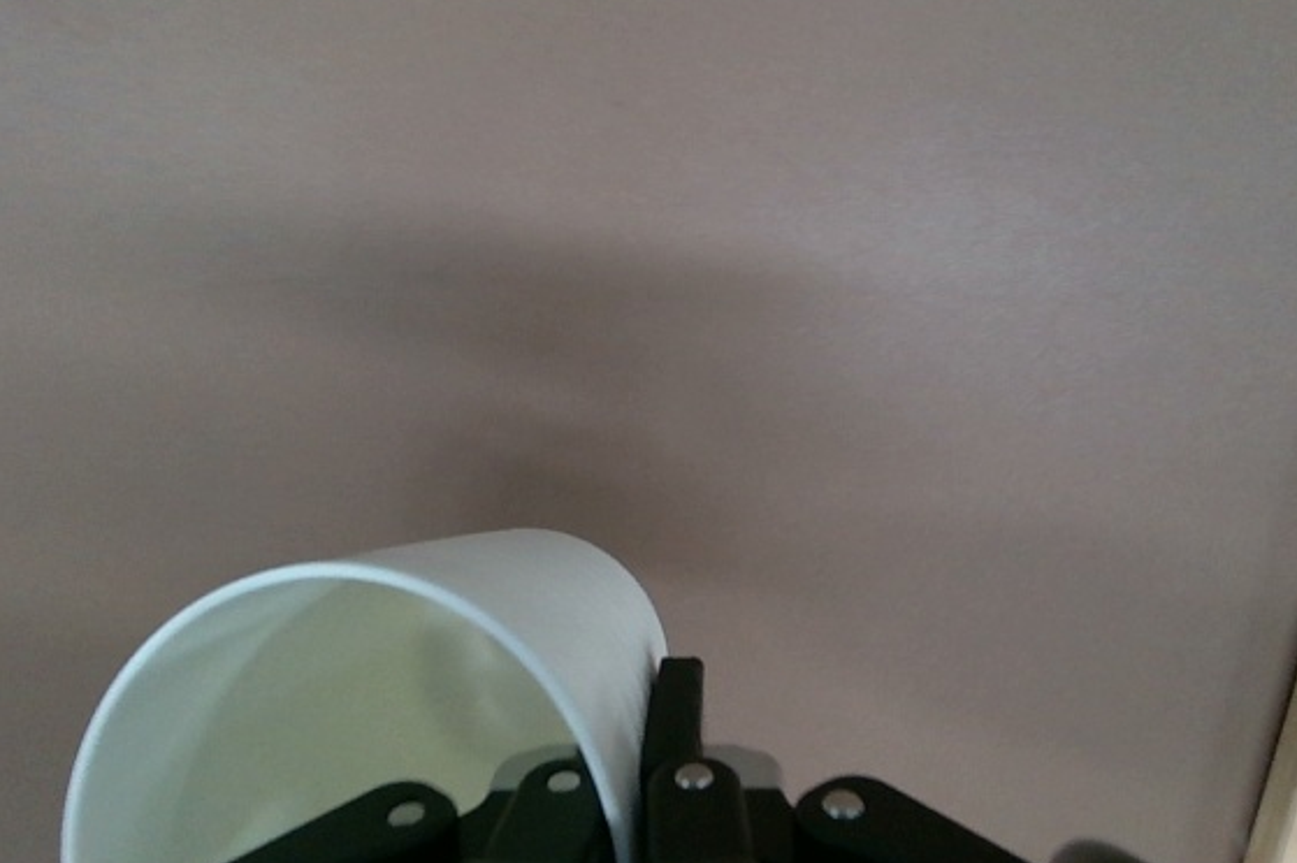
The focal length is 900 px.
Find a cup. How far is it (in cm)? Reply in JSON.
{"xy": [314, 685], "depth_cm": 18.3}
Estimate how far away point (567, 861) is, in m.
0.096
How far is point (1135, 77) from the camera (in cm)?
26.9
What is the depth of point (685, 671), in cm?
15.3
